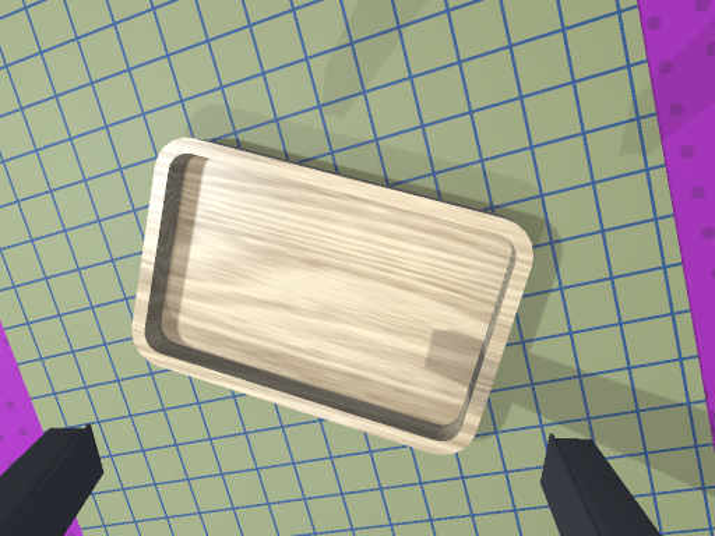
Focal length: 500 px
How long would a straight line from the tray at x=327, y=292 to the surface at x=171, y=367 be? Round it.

~0.07 meters.

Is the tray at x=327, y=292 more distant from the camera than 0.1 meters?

Yep.

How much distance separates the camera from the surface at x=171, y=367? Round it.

~0.19 meters.

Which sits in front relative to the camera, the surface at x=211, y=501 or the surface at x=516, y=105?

The surface at x=516, y=105.

